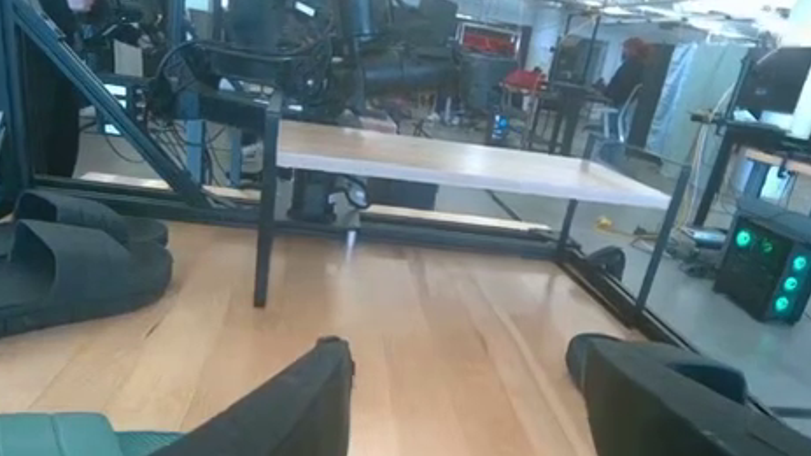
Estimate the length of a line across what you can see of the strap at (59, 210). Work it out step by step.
Real span ≈ 10.2 cm
Opposite edges: (18, 201), (126, 226)
Apparent span = √((126 − 18)² + (226 − 201)²) = 111 px
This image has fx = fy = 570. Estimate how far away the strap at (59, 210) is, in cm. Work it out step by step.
Depth = focal length × real span / apparent span = 570 × 10.2 / 111 = 52.4 cm
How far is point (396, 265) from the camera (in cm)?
68.9
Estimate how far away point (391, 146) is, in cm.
58.5
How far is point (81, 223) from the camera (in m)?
0.52
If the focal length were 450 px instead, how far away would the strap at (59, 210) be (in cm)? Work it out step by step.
Depth = focal length × real span / apparent span = 450 × 10.2 / 111 = 41.4 cm
